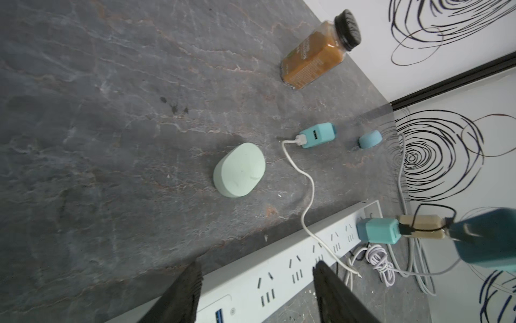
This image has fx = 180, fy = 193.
Along the image's horizontal, which way should someone push the power strip to move it toward the teal adapter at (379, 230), right or left?
1. right
2. left
1

Suppose a depth sensor read the power strip as exactly as far away as the teal adapter, and the reading for the teal adapter was accurate. Was the reading for the power strip too high or too low?
1. too low
2. too high
2

In photo terms, if a rope tied to the teal adapter is pulled leftwards, does the teal adapter move toward the centre or away from the centre?
1. toward the centre
2. away from the centre
1

After turning the picture upside down, would the power strip end up nearer the top edge than the spice jar?
1. no
2. yes
2

